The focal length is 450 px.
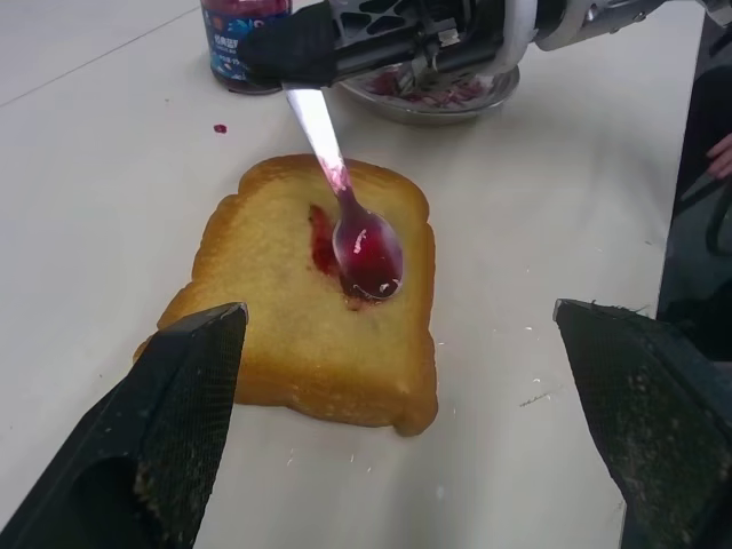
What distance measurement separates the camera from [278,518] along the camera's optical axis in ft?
0.512

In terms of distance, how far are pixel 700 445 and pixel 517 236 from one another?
19.9cm

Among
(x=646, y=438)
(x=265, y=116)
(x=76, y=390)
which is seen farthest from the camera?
(x=265, y=116)

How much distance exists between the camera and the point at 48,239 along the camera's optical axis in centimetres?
21.9

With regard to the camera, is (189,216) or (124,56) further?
(124,56)

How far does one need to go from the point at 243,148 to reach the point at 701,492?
0.878ft

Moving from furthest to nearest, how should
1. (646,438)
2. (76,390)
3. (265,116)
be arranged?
(265,116)
(76,390)
(646,438)

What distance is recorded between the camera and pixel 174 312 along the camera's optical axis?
180 millimetres

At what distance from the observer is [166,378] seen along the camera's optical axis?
6.5cm

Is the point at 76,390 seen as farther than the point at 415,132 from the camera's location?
No

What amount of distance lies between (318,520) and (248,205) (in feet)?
0.461

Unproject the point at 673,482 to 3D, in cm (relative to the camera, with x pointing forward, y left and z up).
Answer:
(6.5, -4.5, -3.0)

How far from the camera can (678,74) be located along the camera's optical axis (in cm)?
38.2

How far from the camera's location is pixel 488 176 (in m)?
0.278

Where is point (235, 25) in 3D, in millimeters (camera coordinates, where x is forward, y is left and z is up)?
(273, 77, 151)

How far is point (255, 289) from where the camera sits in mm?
188

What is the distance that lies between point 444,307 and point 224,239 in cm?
10.6

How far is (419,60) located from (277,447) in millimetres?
167

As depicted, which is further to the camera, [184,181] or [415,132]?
[415,132]

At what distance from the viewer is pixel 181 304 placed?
0.181 m

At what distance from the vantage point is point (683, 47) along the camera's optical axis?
41.5 cm

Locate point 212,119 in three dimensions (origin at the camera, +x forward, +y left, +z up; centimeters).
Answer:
(28.9, 9.6, 10.0)

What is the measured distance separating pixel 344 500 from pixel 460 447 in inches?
1.91
